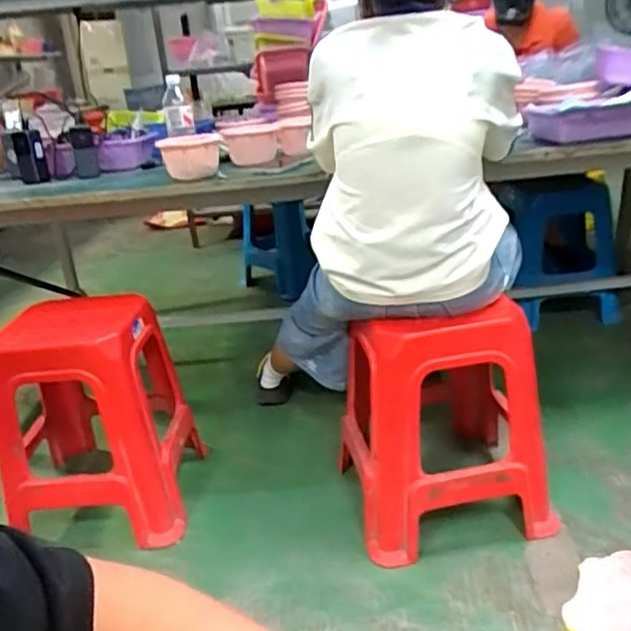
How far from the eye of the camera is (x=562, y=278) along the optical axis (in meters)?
2.144

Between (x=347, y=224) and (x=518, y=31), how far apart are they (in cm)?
187.7

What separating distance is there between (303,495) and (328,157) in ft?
2.490

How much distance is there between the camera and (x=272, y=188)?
1414mm

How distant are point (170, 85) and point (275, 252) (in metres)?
1.421

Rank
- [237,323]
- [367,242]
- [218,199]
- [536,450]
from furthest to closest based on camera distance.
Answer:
[237,323], [218,199], [536,450], [367,242]

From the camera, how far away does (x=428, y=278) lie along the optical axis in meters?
1.112

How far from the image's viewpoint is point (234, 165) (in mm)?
1469

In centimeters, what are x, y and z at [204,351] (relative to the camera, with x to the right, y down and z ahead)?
(-40.3, 12.9, 229.1)

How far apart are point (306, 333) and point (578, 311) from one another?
1169mm

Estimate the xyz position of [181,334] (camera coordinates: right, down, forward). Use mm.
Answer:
(-480, 69, 2273)

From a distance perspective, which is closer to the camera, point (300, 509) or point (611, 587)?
point (611, 587)

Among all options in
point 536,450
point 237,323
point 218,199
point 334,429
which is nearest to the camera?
point 536,450

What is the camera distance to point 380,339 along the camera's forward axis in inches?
46.02

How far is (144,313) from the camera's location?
142.8cm

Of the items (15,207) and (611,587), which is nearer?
(611,587)

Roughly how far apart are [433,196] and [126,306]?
0.740 m

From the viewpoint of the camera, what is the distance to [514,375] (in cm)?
117.2

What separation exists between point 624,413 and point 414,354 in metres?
0.929

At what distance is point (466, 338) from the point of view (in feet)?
3.721

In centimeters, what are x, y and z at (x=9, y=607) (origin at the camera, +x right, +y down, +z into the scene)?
(-11.6, 11.1, 24.0)

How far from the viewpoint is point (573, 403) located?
70.16 inches

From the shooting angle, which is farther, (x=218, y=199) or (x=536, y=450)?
(x=218, y=199)
